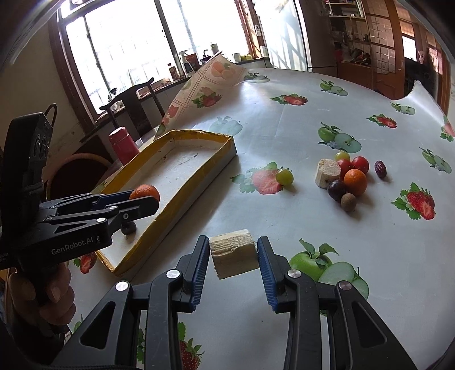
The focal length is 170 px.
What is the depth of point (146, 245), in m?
0.20
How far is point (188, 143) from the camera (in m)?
0.39
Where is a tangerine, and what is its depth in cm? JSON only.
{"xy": [356, 181], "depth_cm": 17.9}
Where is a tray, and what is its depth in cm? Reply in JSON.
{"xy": [181, 163], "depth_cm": 35.1}
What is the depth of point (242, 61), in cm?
132.3
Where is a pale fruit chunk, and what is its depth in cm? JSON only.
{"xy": [234, 256], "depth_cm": 10.9}
